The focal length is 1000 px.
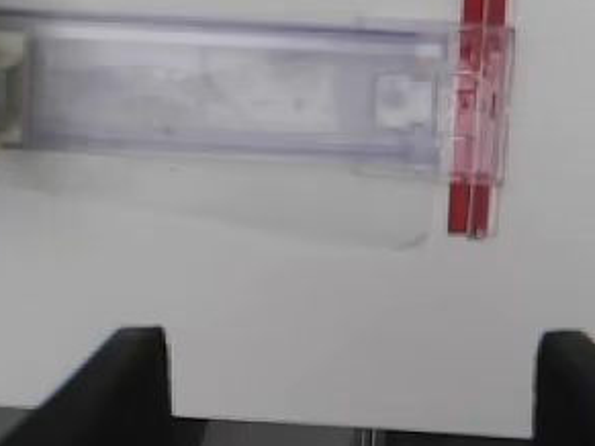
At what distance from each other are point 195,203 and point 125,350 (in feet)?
0.462

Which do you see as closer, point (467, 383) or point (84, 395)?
point (84, 395)

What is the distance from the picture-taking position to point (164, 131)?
0.245 m

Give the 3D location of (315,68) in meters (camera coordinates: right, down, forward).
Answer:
(0.004, -0.037, 0.236)

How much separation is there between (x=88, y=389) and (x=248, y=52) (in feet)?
0.475

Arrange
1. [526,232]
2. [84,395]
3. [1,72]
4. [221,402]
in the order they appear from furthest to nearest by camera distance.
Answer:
1. [221,402]
2. [526,232]
3. [1,72]
4. [84,395]

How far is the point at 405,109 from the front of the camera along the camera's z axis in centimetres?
23.7

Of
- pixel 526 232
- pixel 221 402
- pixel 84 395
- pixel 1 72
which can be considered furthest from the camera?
pixel 221 402

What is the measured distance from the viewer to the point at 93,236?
258mm

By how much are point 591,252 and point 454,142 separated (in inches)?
1.79

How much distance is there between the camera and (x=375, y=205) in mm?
248

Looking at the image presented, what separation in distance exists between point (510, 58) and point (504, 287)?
0.195 feet

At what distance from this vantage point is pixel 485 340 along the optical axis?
0.259 meters

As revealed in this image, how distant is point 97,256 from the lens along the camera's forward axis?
0.854 ft

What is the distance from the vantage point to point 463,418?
26.9cm

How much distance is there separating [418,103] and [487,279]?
5.0 centimetres

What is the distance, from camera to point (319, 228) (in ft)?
0.826

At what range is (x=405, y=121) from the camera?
9.38 inches

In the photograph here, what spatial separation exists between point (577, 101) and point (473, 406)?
0.283ft

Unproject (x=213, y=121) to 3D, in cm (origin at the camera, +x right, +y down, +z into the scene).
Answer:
(-2.0, -2.5, 24.3)

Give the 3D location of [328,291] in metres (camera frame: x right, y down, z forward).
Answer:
(0.008, 0.017, 0.258)

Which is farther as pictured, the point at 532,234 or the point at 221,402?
the point at 221,402

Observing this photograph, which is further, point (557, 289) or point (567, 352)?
point (557, 289)
